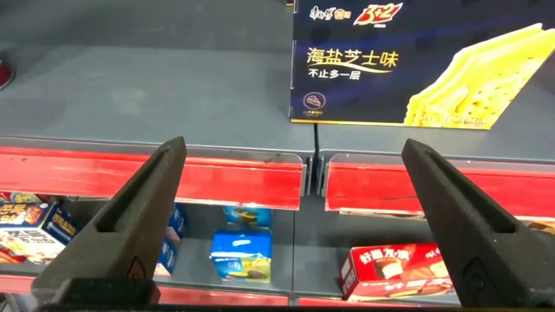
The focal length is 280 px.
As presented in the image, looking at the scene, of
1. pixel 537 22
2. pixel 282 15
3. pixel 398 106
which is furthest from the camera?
pixel 282 15

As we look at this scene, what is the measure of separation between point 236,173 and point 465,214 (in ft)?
0.523

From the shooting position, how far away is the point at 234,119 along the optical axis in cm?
23.8

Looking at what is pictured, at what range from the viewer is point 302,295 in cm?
52.1

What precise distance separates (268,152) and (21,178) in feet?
0.673

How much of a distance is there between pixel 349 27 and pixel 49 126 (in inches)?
9.74

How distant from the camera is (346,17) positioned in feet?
0.556

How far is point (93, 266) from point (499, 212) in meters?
0.109

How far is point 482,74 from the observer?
0.626 feet

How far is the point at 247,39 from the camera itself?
315 millimetres

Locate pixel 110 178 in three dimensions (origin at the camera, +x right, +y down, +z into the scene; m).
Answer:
(-0.133, 0.018, 0.227)

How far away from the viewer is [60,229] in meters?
0.476

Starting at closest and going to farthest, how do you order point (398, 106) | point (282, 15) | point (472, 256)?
1. point (472, 256)
2. point (398, 106)
3. point (282, 15)

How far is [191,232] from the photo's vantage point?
59.0 centimetres

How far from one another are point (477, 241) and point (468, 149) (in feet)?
0.546

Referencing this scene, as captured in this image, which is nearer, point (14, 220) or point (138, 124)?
point (138, 124)

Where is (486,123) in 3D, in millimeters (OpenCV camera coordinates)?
(166, -25, 222)

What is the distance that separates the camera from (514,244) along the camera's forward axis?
73 mm

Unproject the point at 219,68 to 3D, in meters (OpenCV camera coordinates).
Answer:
(-0.056, -0.087, 0.284)

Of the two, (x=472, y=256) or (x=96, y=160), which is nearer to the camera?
(x=472, y=256)

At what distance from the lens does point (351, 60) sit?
18.9 cm

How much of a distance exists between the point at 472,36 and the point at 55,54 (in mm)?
381

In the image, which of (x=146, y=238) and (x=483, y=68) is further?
(x=483, y=68)
